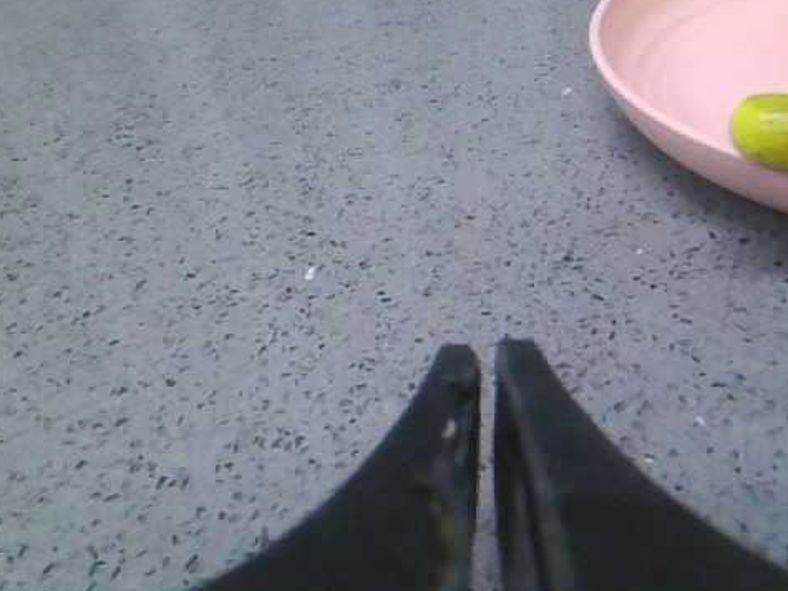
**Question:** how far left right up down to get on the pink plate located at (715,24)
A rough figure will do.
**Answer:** 4 in right / 1 in up

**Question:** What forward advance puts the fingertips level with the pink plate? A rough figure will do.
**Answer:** 8 in

